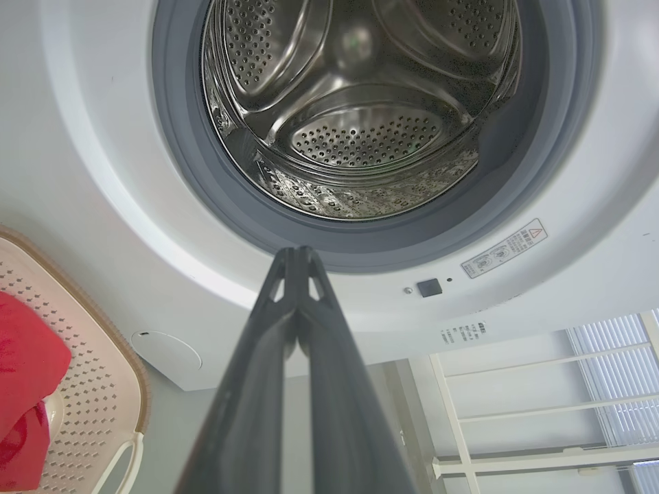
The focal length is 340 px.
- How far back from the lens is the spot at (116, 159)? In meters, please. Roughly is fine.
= 0.32
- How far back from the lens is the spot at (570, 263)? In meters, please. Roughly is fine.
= 0.32
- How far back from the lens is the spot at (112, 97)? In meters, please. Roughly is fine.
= 0.29
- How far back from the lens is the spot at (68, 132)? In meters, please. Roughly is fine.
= 0.29
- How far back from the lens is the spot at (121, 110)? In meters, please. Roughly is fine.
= 0.29
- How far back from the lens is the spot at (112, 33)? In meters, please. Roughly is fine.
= 0.25
